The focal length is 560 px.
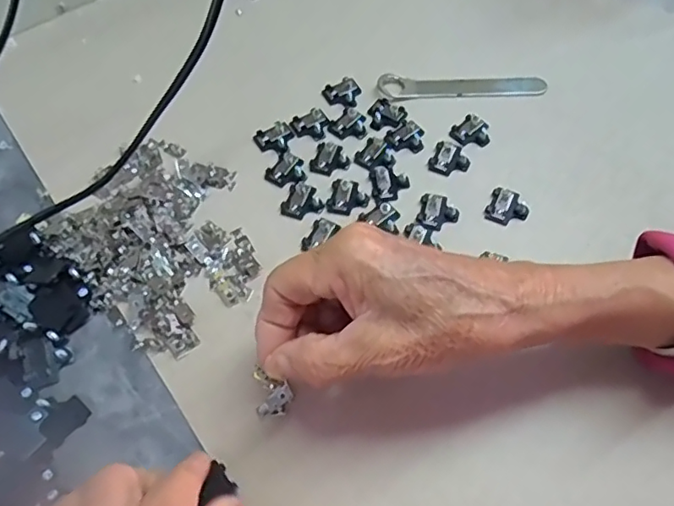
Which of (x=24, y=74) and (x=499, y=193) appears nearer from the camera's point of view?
(x=499, y=193)

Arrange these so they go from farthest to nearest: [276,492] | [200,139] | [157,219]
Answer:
[200,139] > [157,219] > [276,492]

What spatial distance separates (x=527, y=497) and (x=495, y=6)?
0.350 meters

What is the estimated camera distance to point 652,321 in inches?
9.17

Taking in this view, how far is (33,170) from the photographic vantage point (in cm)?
37.6

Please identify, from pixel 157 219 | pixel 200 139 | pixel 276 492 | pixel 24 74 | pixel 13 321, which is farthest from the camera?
pixel 24 74

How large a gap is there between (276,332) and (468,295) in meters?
0.087

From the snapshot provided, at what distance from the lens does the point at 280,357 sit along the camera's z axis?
241mm

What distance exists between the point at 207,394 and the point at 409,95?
236mm

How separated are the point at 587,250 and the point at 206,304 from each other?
0.737 feet

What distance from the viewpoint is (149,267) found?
0.328 metres

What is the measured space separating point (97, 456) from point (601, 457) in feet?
0.804

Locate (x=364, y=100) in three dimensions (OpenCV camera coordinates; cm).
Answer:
(2.0, -10.5, 38.7)

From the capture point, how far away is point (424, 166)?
0.356 meters

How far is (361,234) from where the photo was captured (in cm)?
22.3

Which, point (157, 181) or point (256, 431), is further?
point (157, 181)

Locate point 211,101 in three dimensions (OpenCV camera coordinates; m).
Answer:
(-0.086, -0.105, 0.404)

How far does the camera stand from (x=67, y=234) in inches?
13.47

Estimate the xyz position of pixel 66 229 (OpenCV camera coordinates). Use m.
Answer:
(-0.158, -0.013, 0.344)

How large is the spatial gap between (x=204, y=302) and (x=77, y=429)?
0.087 metres

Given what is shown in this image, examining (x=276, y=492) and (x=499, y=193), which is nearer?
(x=276, y=492)

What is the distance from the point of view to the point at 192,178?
359 mm

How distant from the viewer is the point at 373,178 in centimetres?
35.2
